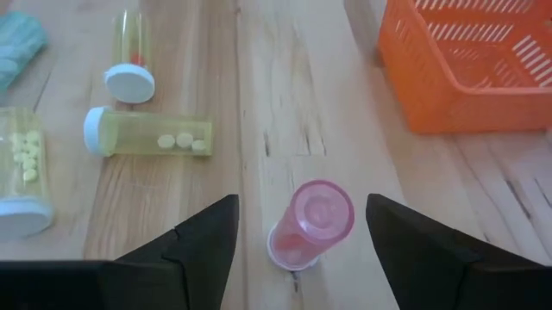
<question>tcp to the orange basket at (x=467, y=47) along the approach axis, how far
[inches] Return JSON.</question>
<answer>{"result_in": 6.5}</answer>
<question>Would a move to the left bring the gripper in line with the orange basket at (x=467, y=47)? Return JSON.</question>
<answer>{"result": false}</answer>
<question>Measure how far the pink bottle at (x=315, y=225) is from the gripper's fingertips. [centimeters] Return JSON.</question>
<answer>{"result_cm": 1.8}</answer>
